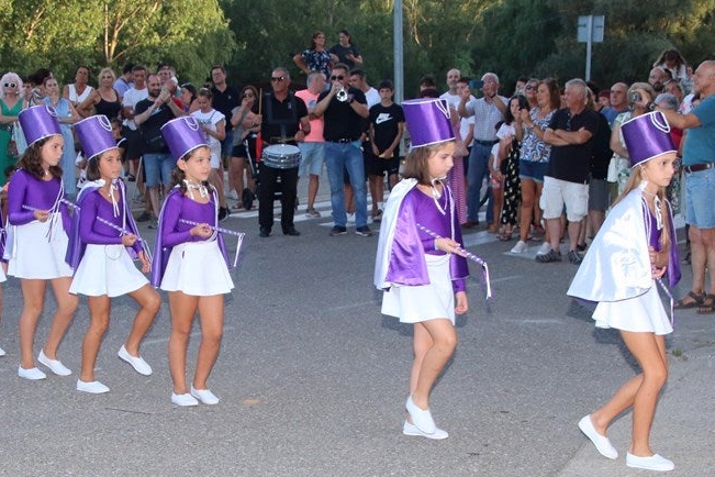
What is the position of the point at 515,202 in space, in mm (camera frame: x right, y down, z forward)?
(1828, -413, 14713)

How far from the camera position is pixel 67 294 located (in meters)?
8.06

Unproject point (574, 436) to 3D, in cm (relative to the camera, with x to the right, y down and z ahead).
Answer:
(112, 102, 656)

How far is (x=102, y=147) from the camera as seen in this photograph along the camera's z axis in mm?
7628

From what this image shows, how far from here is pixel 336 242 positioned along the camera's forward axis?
14.6 metres

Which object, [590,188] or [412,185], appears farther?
[590,188]

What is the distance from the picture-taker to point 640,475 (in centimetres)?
586

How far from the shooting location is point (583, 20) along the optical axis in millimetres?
23854

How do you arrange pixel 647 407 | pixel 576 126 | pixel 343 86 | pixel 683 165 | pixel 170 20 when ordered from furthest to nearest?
pixel 170 20, pixel 343 86, pixel 576 126, pixel 683 165, pixel 647 407

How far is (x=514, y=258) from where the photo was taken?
43.5 ft

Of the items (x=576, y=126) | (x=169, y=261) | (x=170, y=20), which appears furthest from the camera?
(x=170, y=20)

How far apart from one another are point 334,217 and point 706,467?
30.9ft

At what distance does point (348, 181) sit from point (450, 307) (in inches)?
362

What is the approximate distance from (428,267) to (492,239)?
8562 millimetres

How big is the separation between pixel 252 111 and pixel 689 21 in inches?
1481

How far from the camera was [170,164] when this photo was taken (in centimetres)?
1620

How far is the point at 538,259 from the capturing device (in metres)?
13.0

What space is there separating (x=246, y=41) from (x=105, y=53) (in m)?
8.40

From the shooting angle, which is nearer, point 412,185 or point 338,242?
point 412,185

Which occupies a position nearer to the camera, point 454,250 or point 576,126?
point 454,250

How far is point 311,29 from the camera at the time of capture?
6273 cm

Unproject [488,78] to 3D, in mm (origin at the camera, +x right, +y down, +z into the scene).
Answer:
(1568, -1919, 15260)

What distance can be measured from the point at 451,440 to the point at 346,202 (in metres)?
10.5
